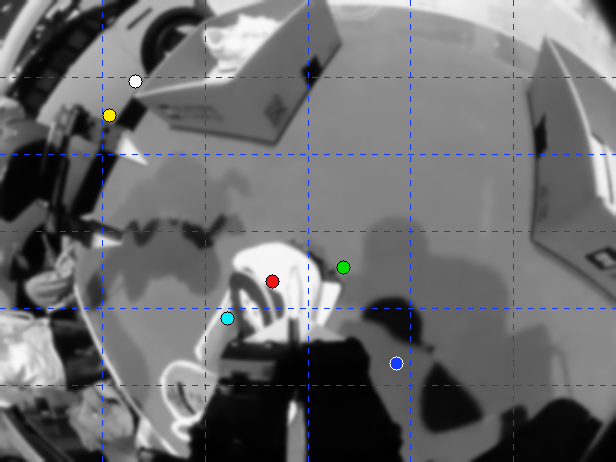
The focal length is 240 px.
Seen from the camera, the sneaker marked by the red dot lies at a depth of 0.18 m.
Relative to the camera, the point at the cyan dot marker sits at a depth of 0.21 m.
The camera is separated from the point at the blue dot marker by 0.22 m.
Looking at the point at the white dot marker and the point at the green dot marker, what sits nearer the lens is the point at the green dot marker.
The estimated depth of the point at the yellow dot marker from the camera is 1.48 m.
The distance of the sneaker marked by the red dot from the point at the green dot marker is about 0.11 m.
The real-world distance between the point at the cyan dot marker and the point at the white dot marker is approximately 2.62 m.
